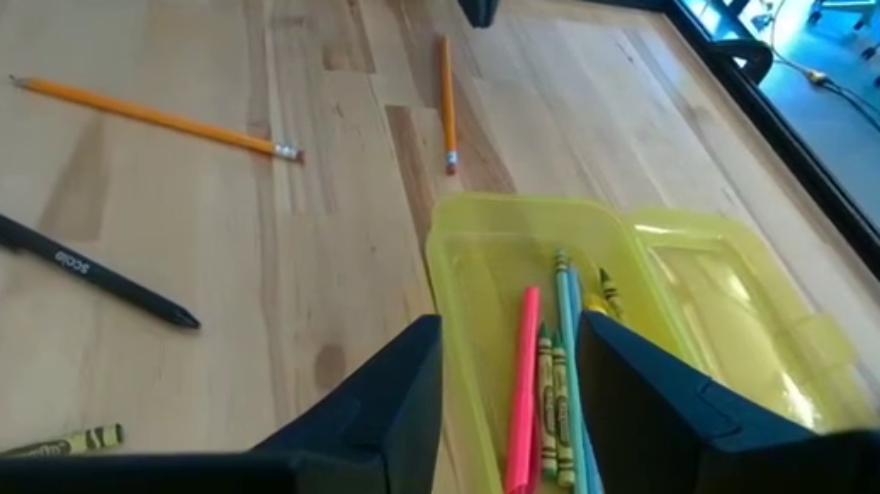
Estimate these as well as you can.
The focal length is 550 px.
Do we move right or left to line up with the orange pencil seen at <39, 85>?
Left for the orange pencil seen at <39, 85>.
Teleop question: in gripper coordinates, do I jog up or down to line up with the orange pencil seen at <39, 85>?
The gripper should go up.
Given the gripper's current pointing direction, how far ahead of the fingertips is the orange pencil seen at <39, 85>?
27.0 cm forward.
